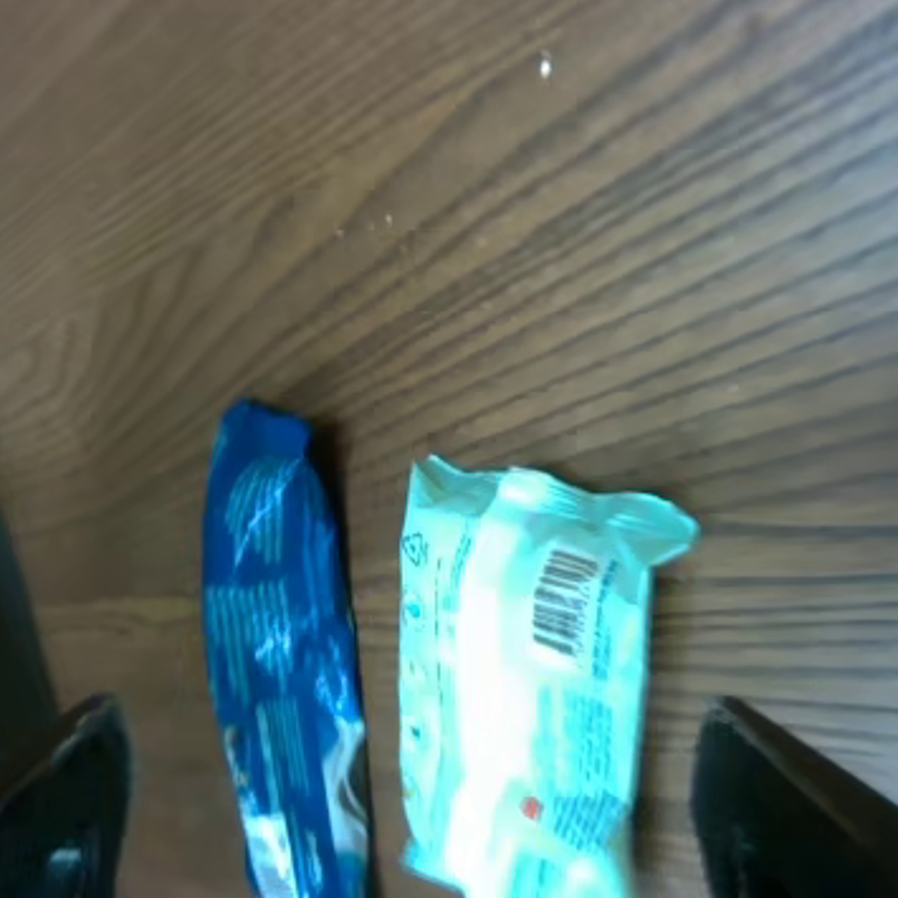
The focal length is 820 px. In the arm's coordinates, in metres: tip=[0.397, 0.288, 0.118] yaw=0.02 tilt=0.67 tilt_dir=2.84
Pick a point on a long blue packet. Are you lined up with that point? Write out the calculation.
Long blue packet: at (276, 615)
Spot straight below the gripper: (728, 494)
Gap right in the image ≈ -0.125 m
Gap up in the image ≈ -0.058 m
Image right, in the arm's axes = (cos(yaw), sin(yaw)) = (cos(0.02), sin(0.02)) = (1.000, 0.020)
Image up, in the arm's axes = (-sin(yaw), cos(yaw)) = (-0.020, 1.000)
Move = gap right × image right + gap up × image up = -0.125 × (1.000, 0.020) + (-0.058) × (-0.020, 1.000) = (-0.124, -0.061) m
Target = tip + move = (0.397, 0.288) + (-0.124, -0.061) = (0.273, 0.227) m
Length of the move = √((-0.124)² + (-0.061)²) = 0.138 m
Lined up (within 0.02 m)? 0.138 ≥ 0.02, so no
